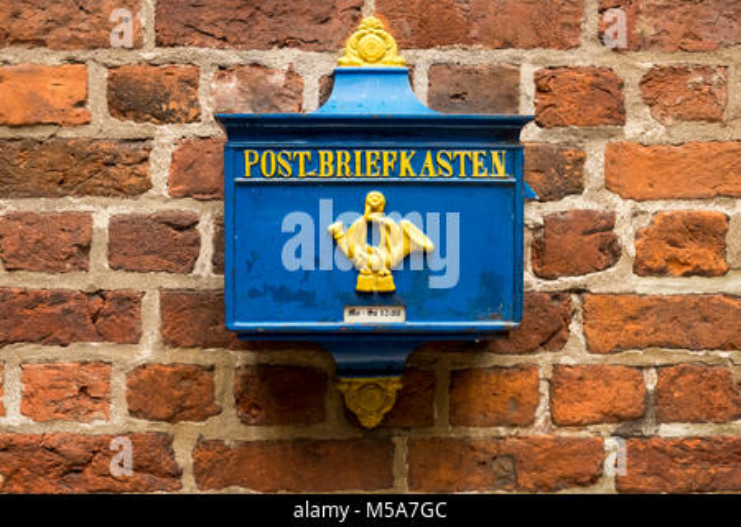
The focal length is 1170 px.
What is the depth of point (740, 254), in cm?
148.4
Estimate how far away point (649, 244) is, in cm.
148.4
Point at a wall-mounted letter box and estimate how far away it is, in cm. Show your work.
Pixel: (372, 223)
Edges: (363, 424), (392, 38)
Size in pixels = √((392 − 363)² + (424 − 38)²) = 387 px
Physical size ≈ 44.1 cm
Depth = focal length × physical size ÷ size in pixels = 1170 × 44.1 ÷ 387 = 133.3 cm
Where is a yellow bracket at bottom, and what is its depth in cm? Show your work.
Pixel: (369, 397)
Edges: (344, 399), (396, 396)
Size in pixels = √((396 − 344)² + (399 − 396)²) = 52 px
Physical size ≈ 6.4 cm
Depth = focal length × physical size ÷ size in pixels = 1170 × 6.4 ÷ 52 = 144.0 cm
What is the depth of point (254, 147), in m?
1.330
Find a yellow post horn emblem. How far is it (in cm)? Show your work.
Pixel: (381, 254)
Edges: (376, 290), (379, 193)
Size in pixels = √((379 − 376)² + (290 − 193)²) = 97 px
Physical size ≈ 11.0 cm
Depth = focal length × physical size ÷ size in pixels = 1170 × 11.0 ÷ 97 = 132.7 cm
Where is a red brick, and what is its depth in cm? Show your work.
Pixel: (295, 465)
Edges: (193, 465), (392, 463)
Size in pixels = √((392 − 193)² + (465 − 463)²) = 199 px
Physical size ≈ 25.4 cm
Depth = focal length × physical size ÷ size in pixels = 1170 × 25.4 ÷ 199 = 149.3 cm
